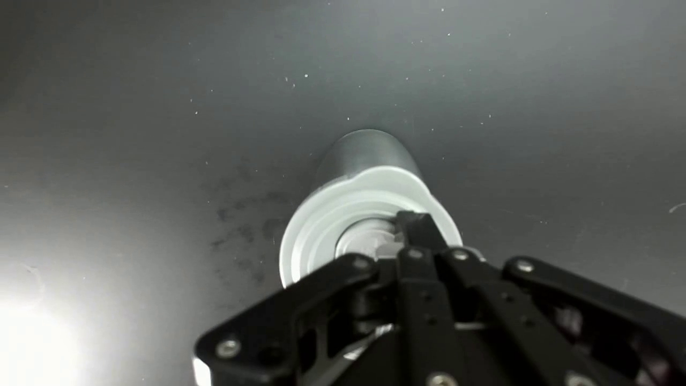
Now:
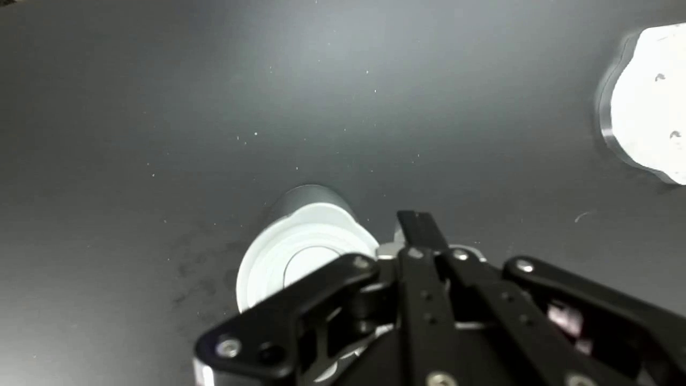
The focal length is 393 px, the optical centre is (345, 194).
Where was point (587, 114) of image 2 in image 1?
out of view
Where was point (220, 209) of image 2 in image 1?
[262, 156]
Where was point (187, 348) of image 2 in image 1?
[223, 291]
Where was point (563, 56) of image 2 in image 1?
out of view
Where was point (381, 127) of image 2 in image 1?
[450, 79]
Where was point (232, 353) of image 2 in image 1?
on the gripper
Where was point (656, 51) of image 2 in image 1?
out of view
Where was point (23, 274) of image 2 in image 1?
[72, 200]
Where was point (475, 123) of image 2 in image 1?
[566, 83]
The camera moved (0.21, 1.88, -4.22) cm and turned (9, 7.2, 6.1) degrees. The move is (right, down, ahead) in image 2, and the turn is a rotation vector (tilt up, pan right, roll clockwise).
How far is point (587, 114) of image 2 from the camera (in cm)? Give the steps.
Match in image 1: out of view, so can't triangulate
Estimated depth ~ 48.0 cm
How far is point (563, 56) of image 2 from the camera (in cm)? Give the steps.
Match in image 1: out of view, so can't triangulate
Estimated depth ~ 47.1 cm
